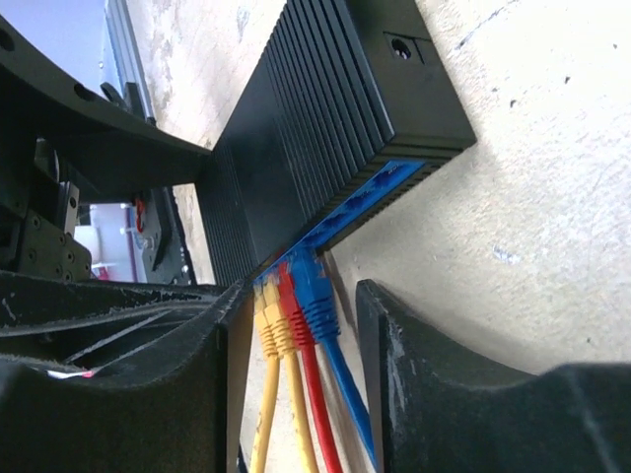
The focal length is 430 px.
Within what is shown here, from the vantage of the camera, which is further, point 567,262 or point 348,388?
point 348,388

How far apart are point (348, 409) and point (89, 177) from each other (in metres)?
0.17

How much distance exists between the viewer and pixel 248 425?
0.866ft

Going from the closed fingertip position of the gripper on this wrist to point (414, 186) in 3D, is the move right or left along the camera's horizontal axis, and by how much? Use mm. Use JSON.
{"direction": "right", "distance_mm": 34}

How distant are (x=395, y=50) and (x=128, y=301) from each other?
0.417 feet

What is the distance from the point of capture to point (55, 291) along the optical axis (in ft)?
0.47

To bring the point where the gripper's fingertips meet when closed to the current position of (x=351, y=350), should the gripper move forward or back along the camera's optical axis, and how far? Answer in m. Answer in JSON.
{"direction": "forward", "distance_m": 0.018}

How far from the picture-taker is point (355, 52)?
0.363 ft

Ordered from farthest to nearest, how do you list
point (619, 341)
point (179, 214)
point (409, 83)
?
1. point (179, 214)
2. point (409, 83)
3. point (619, 341)

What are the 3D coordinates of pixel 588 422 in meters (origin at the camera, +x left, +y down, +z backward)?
(-0.021, 0.014, -0.032)

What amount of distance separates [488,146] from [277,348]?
116 mm

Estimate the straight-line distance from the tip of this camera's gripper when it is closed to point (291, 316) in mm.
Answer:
24

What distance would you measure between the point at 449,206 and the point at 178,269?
11.46 inches

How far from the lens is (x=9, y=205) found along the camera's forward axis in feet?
0.53

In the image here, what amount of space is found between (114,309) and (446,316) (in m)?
0.12

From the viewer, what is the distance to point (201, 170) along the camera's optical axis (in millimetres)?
216

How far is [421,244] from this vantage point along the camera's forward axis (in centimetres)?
13.1

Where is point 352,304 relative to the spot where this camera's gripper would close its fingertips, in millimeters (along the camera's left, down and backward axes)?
(-18, -2, -15)

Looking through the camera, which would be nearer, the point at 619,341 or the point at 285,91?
the point at 619,341

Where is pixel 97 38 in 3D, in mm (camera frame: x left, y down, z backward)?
(313, -283, -607)

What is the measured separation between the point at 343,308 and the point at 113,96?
1.245ft

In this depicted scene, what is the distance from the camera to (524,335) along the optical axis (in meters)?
0.10

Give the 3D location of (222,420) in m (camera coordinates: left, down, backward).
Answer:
(0.018, 0.036, -0.083)

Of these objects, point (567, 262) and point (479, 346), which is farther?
point (479, 346)

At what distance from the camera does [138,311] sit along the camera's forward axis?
0.16 meters

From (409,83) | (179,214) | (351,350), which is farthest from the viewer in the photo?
(179,214)

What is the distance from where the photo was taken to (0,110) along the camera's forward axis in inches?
6.41
